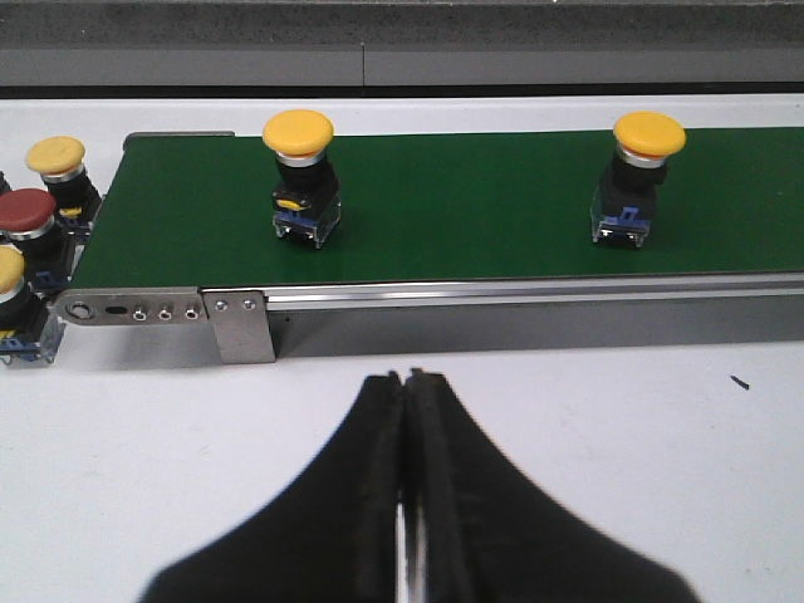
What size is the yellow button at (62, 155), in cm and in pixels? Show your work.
True size ≈ 3.6 cm
Edges: (28, 155), (83, 155)
Apparent size = 83 − 28 = 55 px
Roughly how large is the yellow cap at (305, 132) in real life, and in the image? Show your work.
True size ≈ 3.8 cm
Edges: (263, 132), (333, 132)
Apparent size = 333 − 263 = 70 px
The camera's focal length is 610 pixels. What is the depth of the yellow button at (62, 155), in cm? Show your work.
Depth = focal length × true size / apparent size = 610 × 3.6 / 55 = 39.9 cm
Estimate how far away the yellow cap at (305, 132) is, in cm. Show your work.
Depth = focal length × true size / apparent size = 610 × 3.8 / 70 = 33.1 cm
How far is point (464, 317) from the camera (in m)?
0.43
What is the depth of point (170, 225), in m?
0.39
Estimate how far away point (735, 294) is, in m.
0.38
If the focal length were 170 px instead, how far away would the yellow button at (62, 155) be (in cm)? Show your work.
Depth = focal length × true size / apparent size = 170 × 3.6 / 55 = 11.1 cm
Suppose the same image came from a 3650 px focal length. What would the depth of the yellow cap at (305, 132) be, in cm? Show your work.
Depth = focal length × true size / apparent size = 3650 × 3.8 / 70 = 198.1 cm
